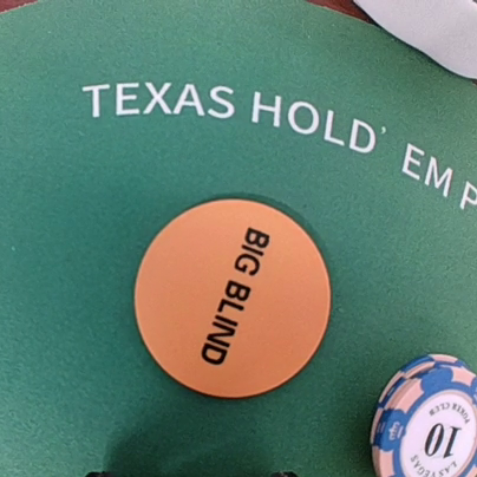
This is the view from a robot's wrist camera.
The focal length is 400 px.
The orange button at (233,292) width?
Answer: 49 millimeters
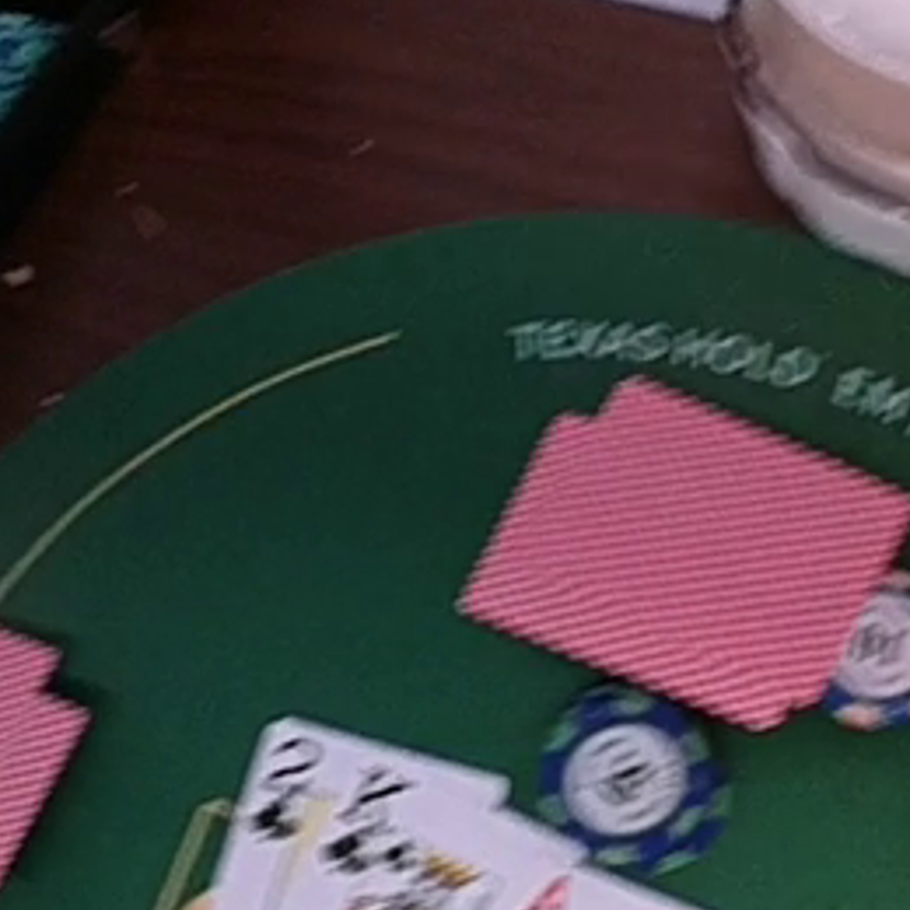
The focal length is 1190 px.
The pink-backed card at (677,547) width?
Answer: 96 millimeters
